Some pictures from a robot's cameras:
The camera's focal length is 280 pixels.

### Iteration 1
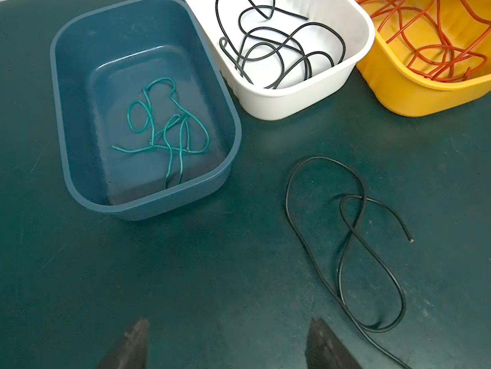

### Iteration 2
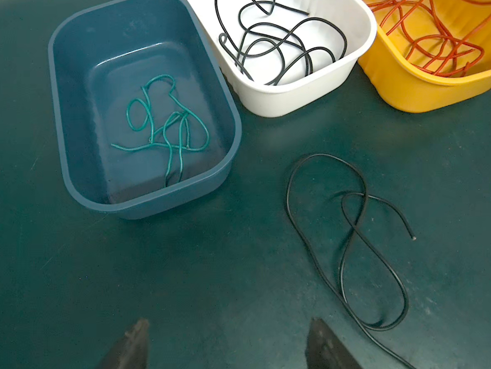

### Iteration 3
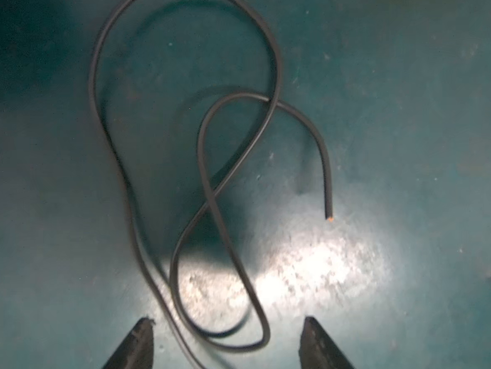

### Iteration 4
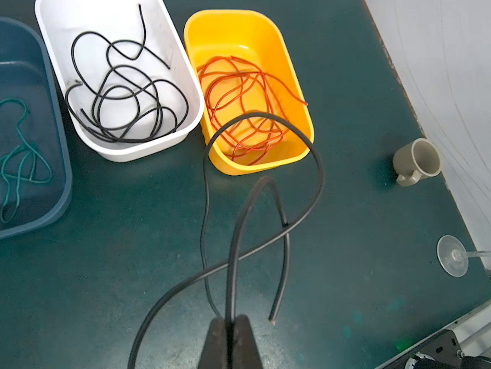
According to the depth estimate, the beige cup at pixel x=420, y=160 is 538 millimeters from the camera.
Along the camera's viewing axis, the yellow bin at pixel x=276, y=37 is 460 millimeters out.
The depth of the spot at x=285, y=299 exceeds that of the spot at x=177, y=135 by 66 millimeters.
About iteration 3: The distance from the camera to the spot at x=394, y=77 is 139 millimeters.
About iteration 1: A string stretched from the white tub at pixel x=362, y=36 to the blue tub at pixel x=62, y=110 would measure 322 millimeters.
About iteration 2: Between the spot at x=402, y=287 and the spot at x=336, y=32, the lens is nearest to the spot at x=402, y=287.
